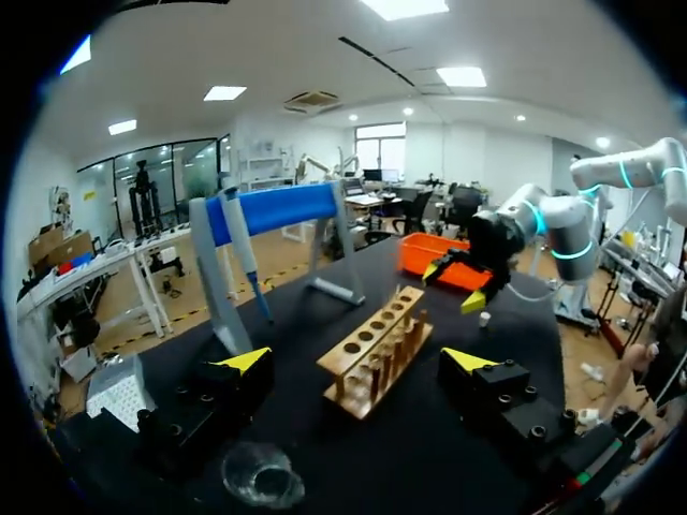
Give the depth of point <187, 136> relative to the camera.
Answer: 3.61 metres
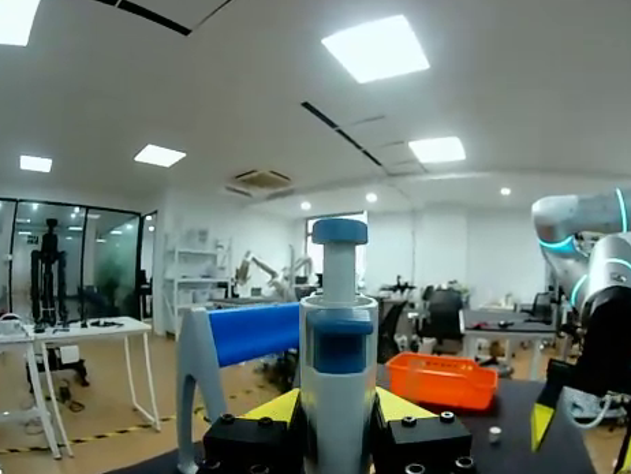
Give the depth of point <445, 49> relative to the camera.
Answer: 1.59 metres
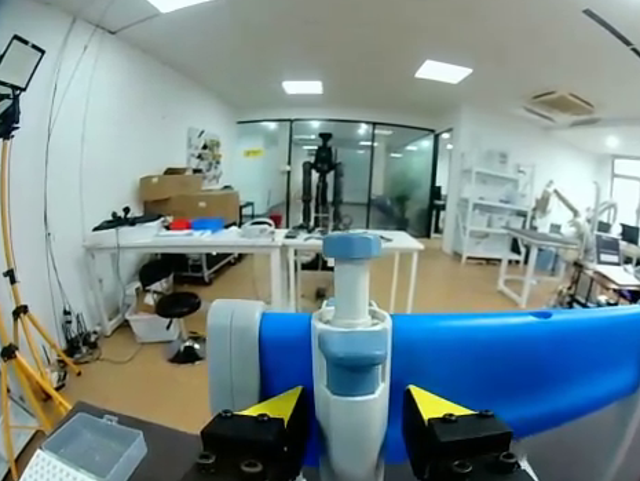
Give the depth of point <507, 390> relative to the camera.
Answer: 0.10 metres
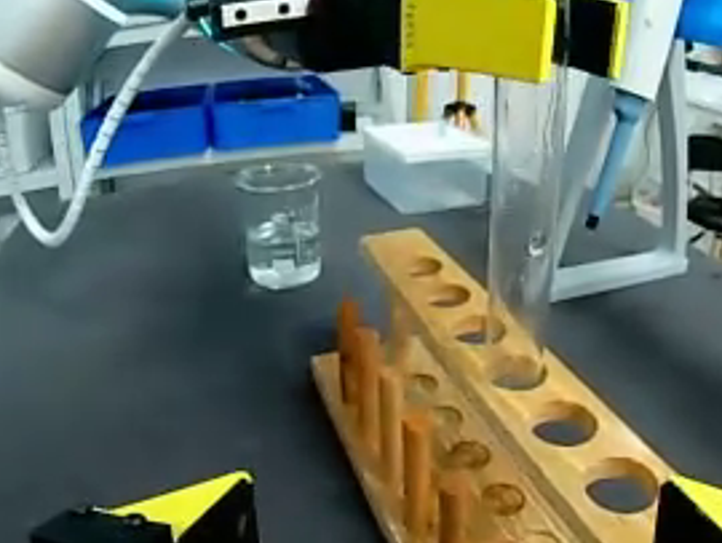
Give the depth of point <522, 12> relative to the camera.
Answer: 0.11 metres
